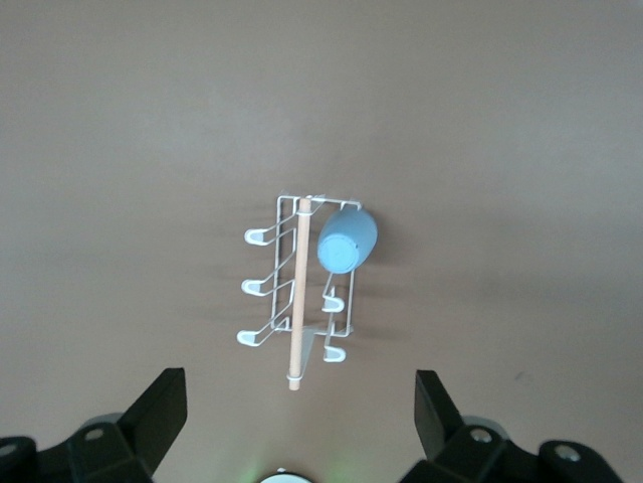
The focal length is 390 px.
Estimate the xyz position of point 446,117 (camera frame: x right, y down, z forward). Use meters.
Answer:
(0.186, -0.196, 0.593)

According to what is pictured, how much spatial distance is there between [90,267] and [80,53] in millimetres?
358

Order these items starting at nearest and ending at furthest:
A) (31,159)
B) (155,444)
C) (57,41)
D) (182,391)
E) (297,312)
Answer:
(155,444)
(182,391)
(297,312)
(57,41)
(31,159)

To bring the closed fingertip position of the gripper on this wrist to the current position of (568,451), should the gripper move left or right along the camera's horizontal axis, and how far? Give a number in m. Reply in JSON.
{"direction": "right", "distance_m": 0.071}

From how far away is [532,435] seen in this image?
0.678 metres

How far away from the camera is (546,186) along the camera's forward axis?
599 mm

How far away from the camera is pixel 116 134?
2.124 ft

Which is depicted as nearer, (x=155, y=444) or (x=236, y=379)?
(x=155, y=444)

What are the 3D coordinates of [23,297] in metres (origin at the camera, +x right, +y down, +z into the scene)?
(-0.564, 0.096, 0.722)

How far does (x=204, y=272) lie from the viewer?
2.229 feet

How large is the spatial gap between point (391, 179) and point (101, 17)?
0.528 meters

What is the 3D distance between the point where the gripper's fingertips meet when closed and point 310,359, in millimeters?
546

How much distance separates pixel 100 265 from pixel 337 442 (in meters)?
0.538

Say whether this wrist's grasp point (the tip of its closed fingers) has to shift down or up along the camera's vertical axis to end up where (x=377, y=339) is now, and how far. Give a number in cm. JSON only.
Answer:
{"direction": "down", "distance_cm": 9.9}

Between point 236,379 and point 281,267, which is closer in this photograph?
point 281,267

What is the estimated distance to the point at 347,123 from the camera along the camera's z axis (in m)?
0.609

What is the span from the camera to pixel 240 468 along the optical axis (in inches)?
29.50

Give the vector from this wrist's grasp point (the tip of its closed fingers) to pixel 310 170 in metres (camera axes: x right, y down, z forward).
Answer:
(-0.012, -0.183, 0.464)

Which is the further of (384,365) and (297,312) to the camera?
(384,365)

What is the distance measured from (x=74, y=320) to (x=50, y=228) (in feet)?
0.571

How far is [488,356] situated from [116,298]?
26.27 inches

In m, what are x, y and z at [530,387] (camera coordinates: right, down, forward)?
(0.353, 0.243, 0.662)

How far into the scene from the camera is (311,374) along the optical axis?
0.697 m

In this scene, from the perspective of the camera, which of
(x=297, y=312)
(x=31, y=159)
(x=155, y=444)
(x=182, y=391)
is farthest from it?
(x=31, y=159)

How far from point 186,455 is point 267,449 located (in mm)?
165

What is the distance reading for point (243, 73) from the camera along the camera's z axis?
610mm

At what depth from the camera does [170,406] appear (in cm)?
13.6
